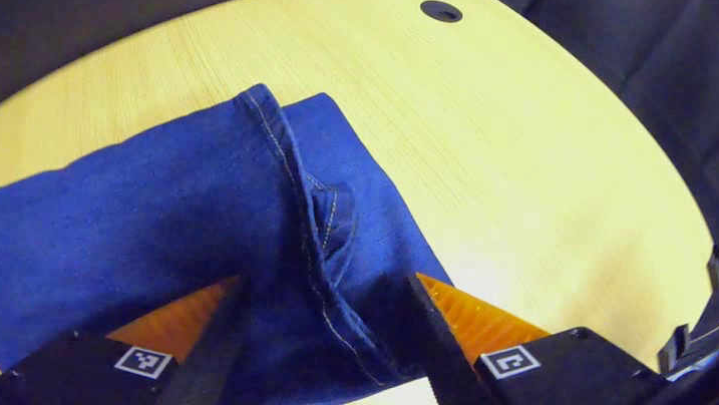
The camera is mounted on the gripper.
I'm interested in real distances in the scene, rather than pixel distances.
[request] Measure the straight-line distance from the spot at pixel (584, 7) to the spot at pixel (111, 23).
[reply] About 823 mm
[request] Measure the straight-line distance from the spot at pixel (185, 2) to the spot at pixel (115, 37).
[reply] About 88 mm
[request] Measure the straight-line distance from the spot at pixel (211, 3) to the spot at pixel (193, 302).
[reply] About 335 mm
